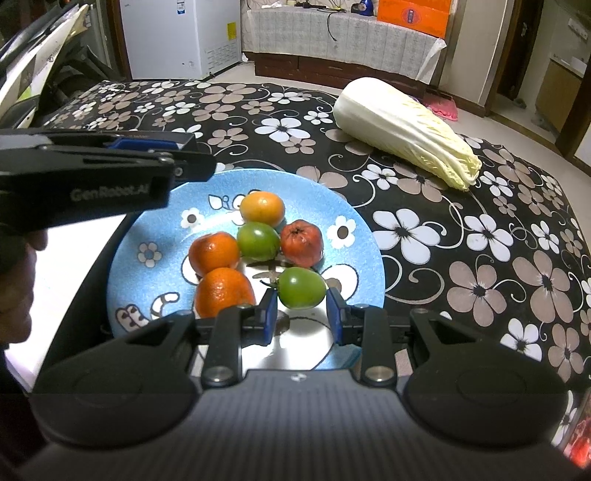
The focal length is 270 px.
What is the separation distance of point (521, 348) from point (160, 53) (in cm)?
232.3

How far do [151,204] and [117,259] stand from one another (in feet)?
0.393

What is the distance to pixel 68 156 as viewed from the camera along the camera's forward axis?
2.74 inches

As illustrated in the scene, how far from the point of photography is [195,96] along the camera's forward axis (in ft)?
1.495

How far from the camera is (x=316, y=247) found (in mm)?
202

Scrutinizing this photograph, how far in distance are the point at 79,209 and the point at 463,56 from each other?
215.8cm

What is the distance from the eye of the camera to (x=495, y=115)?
1695 mm

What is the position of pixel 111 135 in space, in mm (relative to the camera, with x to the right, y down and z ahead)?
(-123, -59, 140)

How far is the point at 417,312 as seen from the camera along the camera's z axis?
0.285 feet

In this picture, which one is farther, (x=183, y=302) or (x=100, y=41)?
(x=100, y=41)

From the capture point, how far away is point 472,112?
1640 millimetres

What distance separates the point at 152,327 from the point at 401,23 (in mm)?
1738

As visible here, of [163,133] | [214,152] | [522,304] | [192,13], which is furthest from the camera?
[192,13]

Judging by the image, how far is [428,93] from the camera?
1.619 metres

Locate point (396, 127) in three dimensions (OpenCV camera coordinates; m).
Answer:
(0.114, -0.119, 0.297)

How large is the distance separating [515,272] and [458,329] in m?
0.240

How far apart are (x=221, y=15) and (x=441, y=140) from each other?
199.7cm

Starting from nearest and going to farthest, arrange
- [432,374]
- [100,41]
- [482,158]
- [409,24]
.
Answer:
[432,374]
[482,158]
[409,24]
[100,41]

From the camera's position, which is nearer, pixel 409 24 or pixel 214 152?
pixel 214 152

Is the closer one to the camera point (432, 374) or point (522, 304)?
point (432, 374)

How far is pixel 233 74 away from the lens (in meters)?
1.771

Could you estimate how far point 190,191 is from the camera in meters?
0.239

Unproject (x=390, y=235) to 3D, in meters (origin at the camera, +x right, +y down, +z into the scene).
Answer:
(0.086, 0.007, 0.254)
